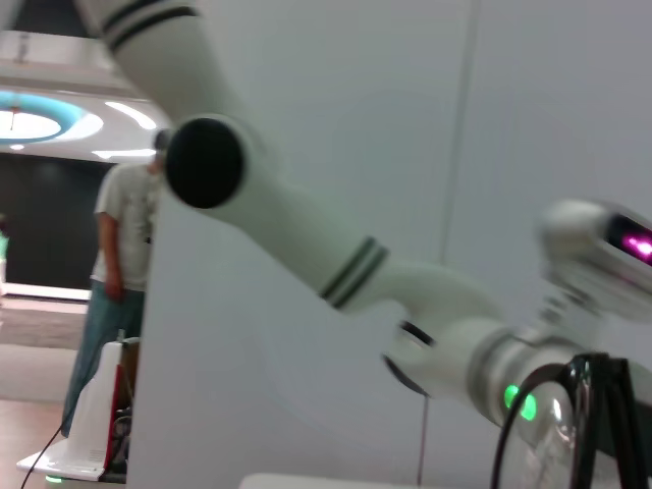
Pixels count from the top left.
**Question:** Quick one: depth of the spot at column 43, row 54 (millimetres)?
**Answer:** 2999 millimetres

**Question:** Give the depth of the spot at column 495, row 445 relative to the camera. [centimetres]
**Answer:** 72.4 centimetres

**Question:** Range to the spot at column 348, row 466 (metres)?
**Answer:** 0.736 metres

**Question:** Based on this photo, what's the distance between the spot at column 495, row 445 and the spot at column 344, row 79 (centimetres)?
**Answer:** 46.7 centimetres

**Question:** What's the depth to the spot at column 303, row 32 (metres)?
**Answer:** 0.745 metres

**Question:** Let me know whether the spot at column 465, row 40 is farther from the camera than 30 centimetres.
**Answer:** yes

